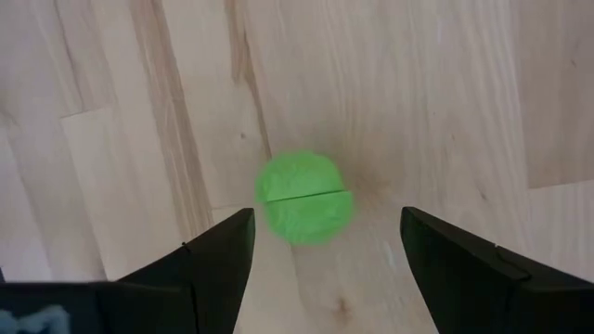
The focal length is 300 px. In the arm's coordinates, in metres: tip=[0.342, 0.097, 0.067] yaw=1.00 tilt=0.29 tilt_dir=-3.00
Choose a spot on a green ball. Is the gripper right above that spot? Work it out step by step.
Green ball: at (306, 199)
Where the gripper would land: (334, 197)
Offset right in the picture ≈ -0.013 m
Offset up in the picture ≈ -0.001 m
Picture right, in the arm's axes = (cos(yaw), sin(yaw)) = (cos(1.00), sin(1.00)) = (0.540, 0.841)
Picture up, in the arm's axes = (-sin(yaw), cos(yaw)) = (-0.841, 0.540)
Move = offset right * picture right + offset up * picture up = -0.013 * (0.540, 0.841) + (-0.001) * (-0.841, 0.540) = (-0.006, -0.011) m
New position = tip + move = (0.342, 0.097) + (-0.006, -0.011) = (0.336, 0.086) m
Distance to move = sqrt((-0.006)^2 + (-0.011)^2) = 0.013 m
Lined up (within 0.02 m)? 0.013 < 0.02, so yes
